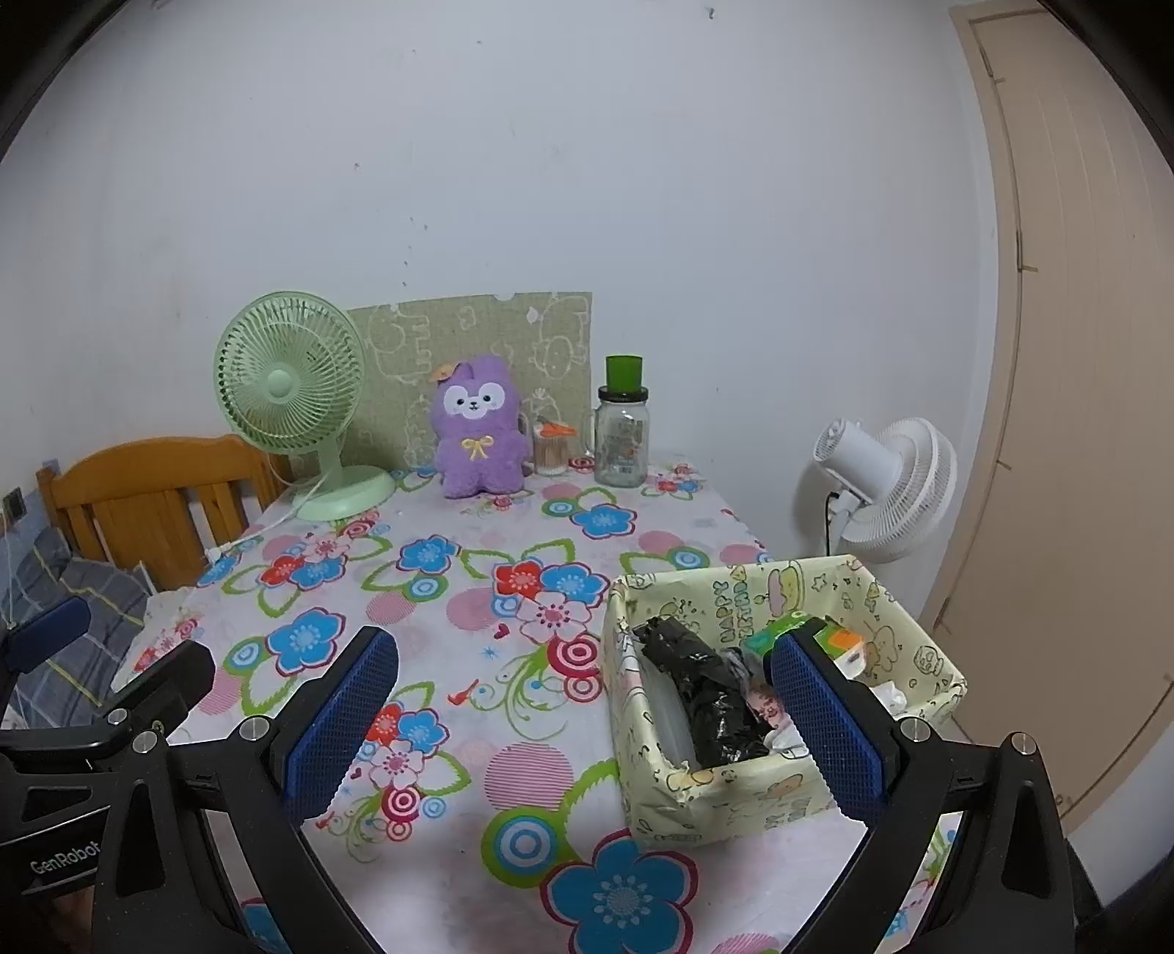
the purple plush toy width, estimated	12.3 centimeters.
closest to lens, the pale yellow patterned box or the white fan	The pale yellow patterned box.
